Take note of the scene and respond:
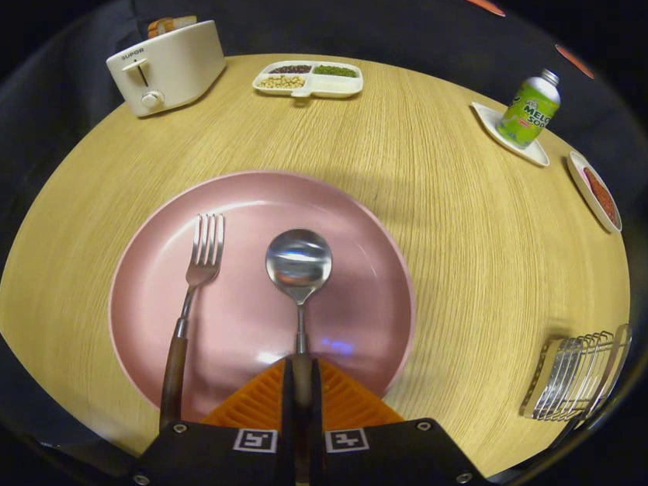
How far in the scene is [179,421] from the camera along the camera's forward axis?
55 mm

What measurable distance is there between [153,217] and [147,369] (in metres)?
0.127

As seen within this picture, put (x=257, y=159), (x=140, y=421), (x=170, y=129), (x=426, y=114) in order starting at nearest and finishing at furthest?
(x=140, y=421), (x=257, y=159), (x=170, y=129), (x=426, y=114)

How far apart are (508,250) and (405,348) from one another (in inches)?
6.39

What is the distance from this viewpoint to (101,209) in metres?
0.202

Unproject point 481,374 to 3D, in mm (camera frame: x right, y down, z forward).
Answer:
(132, 117, 149)

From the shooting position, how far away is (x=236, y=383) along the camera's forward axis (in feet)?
0.451

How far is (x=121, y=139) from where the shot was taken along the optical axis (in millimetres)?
261

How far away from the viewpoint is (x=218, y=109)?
0.290 m

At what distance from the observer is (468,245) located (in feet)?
0.663

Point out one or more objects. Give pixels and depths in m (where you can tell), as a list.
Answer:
- cream toaster (166, 66)
- fork (202, 258): 0.172 m
- white divided dish (308, 79): 0.316 m
- pink plate (358, 243): 0.184 m
- green soda bottle (529, 109)
- wire cutlery holder (580, 375)

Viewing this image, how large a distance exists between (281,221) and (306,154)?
0.101m

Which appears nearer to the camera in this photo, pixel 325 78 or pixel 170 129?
pixel 170 129

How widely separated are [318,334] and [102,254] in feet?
0.724

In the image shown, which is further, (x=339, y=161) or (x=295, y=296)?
(x=339, y=161)

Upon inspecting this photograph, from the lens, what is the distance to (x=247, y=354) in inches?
5.86

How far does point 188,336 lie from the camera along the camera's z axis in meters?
0.149

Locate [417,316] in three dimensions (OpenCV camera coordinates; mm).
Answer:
(70, 60, 172)
